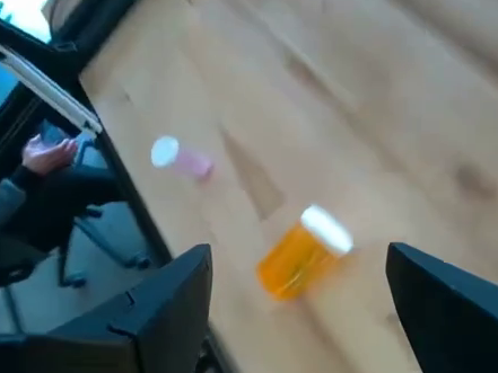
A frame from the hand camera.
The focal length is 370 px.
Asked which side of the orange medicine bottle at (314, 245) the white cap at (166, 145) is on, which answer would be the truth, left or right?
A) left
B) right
A
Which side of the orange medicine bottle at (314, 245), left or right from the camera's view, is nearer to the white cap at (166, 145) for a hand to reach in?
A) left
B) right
A
